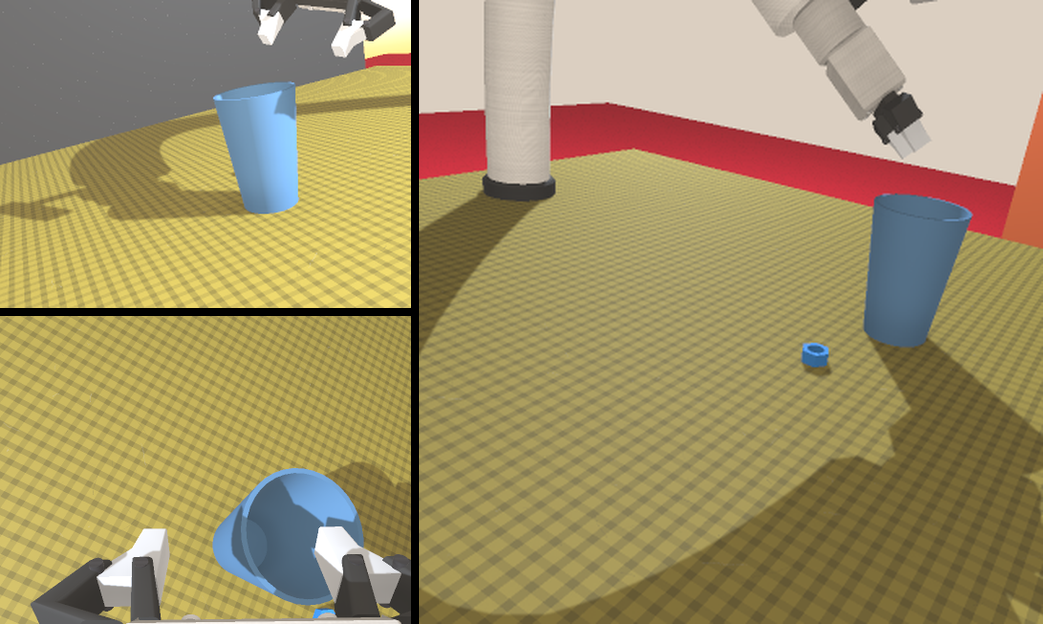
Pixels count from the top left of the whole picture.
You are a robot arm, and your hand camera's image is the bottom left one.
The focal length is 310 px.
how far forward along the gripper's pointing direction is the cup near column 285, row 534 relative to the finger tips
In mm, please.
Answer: 100 mm
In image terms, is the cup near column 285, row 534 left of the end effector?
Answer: No
